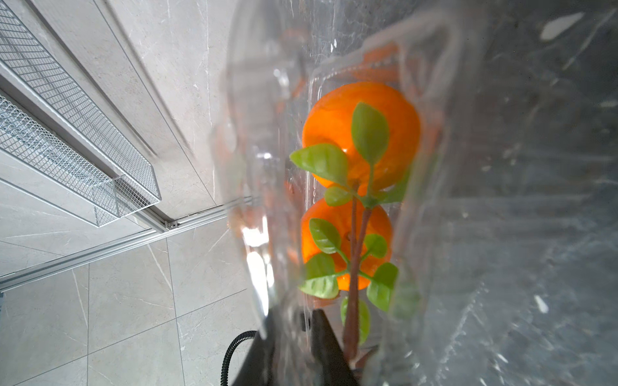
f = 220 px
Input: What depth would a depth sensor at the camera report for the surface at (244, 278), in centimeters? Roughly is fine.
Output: I'd say 75 centimetres.
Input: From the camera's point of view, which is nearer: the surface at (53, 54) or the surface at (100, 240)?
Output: It looks like the surface at (53, 54) is nearer.
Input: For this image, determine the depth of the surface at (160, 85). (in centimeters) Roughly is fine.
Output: About 37 centimetres.
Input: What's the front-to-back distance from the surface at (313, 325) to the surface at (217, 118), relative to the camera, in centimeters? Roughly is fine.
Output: The gap is 40 centimetres.
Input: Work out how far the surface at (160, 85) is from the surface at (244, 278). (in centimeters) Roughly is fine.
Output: Estimated: 59 centimetres.
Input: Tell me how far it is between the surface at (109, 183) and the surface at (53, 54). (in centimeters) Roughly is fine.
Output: I get 25 centimetres.
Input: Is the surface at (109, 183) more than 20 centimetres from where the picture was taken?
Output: yes
